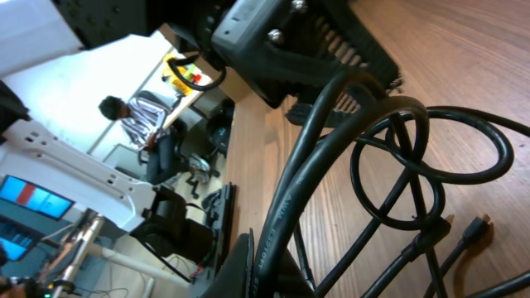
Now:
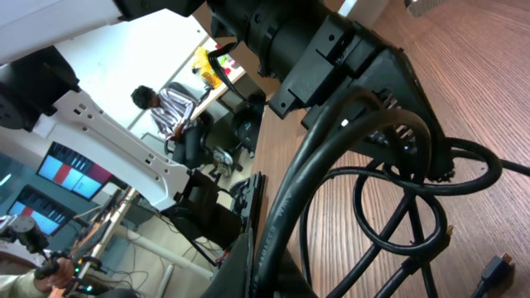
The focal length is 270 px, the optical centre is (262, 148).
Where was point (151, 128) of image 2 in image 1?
[123, 139]
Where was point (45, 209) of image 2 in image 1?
[9, 233]
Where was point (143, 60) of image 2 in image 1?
[109, 70]
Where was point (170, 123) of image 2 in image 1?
[142, 133]
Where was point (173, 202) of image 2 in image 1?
[142, 219]
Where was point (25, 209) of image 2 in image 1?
out of view
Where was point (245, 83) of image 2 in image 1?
[217, 88]
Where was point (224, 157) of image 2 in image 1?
[201, 164]
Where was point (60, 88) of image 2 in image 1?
[8, 118]
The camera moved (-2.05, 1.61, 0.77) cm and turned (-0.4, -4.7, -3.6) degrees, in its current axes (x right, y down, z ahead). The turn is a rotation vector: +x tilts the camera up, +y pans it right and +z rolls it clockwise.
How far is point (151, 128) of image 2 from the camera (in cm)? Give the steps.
In image 1: (123, 139)
Lens distortion: small
Without the rotation = (123, 139) rotated by (0.4, 4.7, 3.6) degrees = (151, 130)
Parallax in y = 130 − 128 = 2 px, too small to triangulate
Depth by eye ≈ 293.7 cm
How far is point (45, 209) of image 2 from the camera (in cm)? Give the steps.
In image 1: (9, 233)
Lens distortion: small
Without the rotation = (9, 233) rotated by (0.4, 4.7, 3.6) degrees = (44, 211)
Parallax in y = 211 − 209 = 2 px, too small to triangulate
Depth by eye ≈ 192.7 cm
